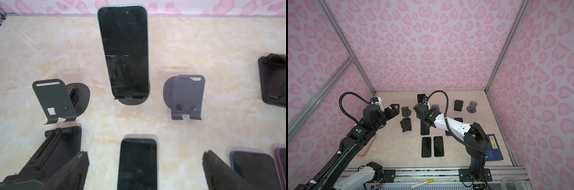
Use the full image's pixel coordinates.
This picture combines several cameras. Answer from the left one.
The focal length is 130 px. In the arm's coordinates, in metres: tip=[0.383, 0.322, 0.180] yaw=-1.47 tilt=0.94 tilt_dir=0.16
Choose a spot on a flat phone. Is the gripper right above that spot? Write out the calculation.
Flat phone: at (136, 167)
Spot straight below the gripper: (150, 156)
Gap right in the picture: about -0.025 m
Gap up in the picture: about -0.017 m
Picture right, in the arm's axes = (cos(yaw), sin(yaw)) = (cos(-1.47), sin(-1.47)) = (0.101, -0.995)
Picture up, in the arm's axes = (-sin(yaw), cos(yaw)) = (0.995, 0.101)
Move = gap right * picture right + gap up * picture up = -0.025 * (0.101, -0.995) + (-0.017) * (0.995, 0.101) = (-0.019, 0.023) m
Target = tip + move = (0.383, 0.322) + (-0.019, 0.023) = (0.364, 0.345) m
Length of the move = sqrt((-0.019)^2 + 0.023^2) = 0.030 m
Lined up (within 0.02 m)? 0.030 >= 0.02, so no
